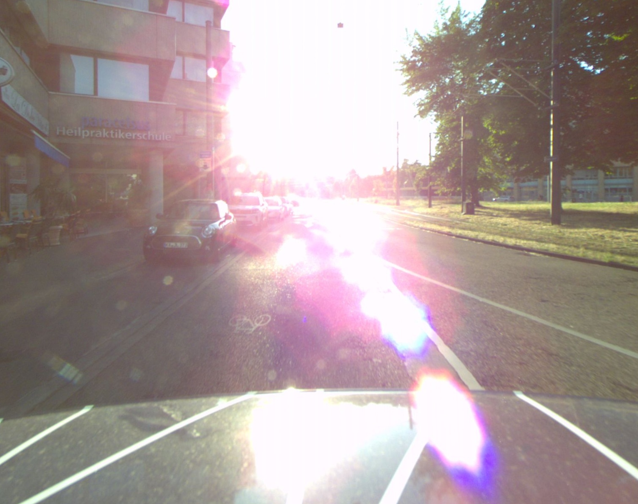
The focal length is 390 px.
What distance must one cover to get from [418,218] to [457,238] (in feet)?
38.0

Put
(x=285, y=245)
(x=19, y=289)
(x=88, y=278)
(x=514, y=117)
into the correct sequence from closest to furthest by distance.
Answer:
(x=19, y=289)
(x=88, y=278)
(x=285, y=245)
(x=514, y=117)

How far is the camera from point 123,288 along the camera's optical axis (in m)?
7.22

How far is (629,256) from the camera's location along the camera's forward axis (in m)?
10.1

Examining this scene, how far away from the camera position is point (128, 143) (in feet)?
52.3

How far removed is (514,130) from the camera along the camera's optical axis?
19711mm

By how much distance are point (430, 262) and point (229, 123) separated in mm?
36672

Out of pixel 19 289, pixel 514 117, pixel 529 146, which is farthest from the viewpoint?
pixel 529 146

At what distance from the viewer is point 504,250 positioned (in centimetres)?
1140

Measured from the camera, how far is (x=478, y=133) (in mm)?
26100

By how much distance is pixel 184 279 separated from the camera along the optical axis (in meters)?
7.96

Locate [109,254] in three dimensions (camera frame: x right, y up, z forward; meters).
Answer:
(-5.69, -0.01, 10.64)

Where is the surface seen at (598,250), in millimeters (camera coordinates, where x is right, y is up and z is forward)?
(7961, 95, 11030)

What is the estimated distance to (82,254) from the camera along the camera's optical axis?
1049 cm

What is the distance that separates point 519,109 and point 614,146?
671 centimetres

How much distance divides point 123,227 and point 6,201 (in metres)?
4.42

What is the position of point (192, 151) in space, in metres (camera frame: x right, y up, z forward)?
(-8.70, 6.98, 25.93)

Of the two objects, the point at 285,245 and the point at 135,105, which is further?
the point at 135,105

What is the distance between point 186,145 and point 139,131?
10.1 m

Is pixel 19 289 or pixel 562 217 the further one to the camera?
pixel 562 217

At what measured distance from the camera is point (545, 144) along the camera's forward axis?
66.2ft

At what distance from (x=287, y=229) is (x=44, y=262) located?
10513 mm

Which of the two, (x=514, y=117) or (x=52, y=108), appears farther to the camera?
(x=514, y=117)
